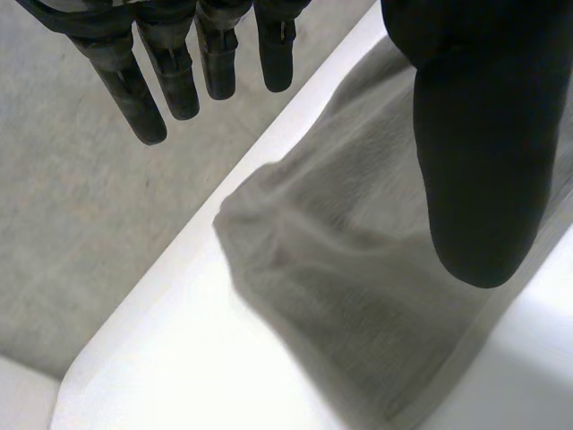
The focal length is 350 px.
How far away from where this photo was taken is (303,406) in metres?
0.209

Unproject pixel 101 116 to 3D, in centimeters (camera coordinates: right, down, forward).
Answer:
(-30.6, -16.7, 57.6)

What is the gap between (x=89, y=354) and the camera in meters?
0.574

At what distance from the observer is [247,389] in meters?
0.251

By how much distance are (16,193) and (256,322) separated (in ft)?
1.585

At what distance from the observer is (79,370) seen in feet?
1.846

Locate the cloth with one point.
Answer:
(340, 296)

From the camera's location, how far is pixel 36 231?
1.842 ft

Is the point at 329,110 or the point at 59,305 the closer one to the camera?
the point at 329,110

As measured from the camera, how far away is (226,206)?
557 mm

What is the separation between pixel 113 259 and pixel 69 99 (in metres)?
0.272

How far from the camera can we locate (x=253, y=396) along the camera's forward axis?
242 millimetres

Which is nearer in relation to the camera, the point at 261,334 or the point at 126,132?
the point at 261,334

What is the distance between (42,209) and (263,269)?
0.434m

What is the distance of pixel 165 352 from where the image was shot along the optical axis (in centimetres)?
38.1

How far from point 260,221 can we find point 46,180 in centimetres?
38.0

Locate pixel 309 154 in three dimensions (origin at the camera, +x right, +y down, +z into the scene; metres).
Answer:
(0.028, -0.082, 0.455)

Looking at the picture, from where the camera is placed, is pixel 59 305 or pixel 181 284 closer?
pixel 181 284
